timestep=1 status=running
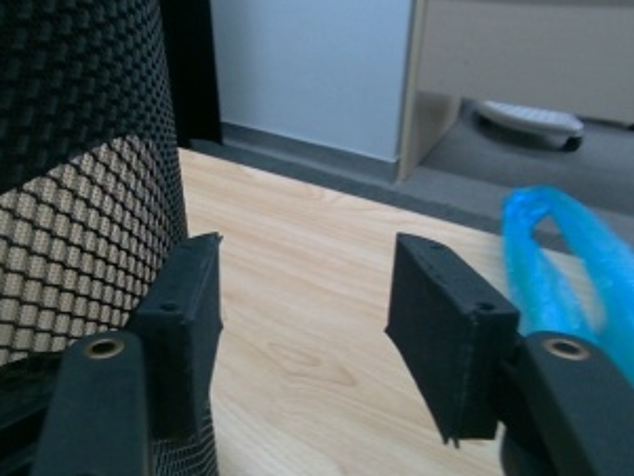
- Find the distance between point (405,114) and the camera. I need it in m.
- approximately 1.44 m
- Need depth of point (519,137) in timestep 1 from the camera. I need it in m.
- approximately 1.80 m
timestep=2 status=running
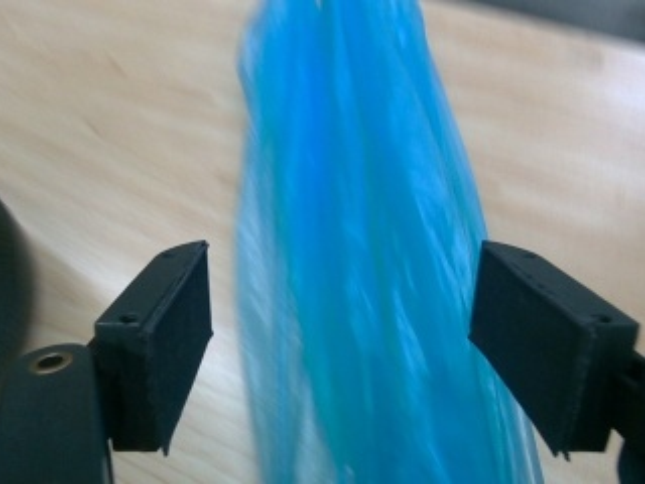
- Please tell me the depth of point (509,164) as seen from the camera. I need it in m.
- approximately 0.25 m
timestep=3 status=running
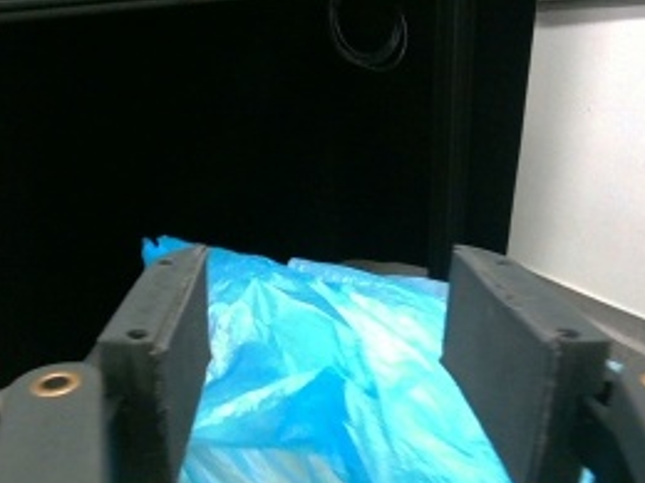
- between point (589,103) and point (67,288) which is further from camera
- point (589,103)
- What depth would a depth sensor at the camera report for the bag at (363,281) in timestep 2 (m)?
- approximately 0.20 m
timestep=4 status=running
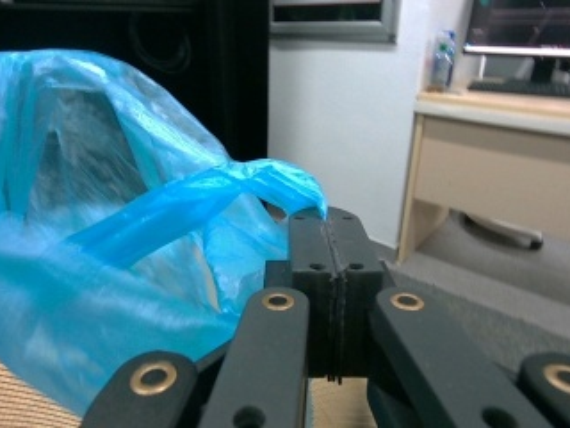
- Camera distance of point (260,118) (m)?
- approximately 1.56 m
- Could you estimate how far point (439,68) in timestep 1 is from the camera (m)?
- approximately 1.35 m
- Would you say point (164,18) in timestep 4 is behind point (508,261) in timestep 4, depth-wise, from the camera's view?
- no
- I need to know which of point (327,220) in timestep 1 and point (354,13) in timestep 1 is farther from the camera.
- point (354,13) in timestep 1
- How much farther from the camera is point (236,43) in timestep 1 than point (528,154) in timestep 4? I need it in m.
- 0.33 m
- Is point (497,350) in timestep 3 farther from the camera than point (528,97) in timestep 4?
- no
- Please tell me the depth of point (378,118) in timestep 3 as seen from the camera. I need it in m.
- approximately 1.60 m
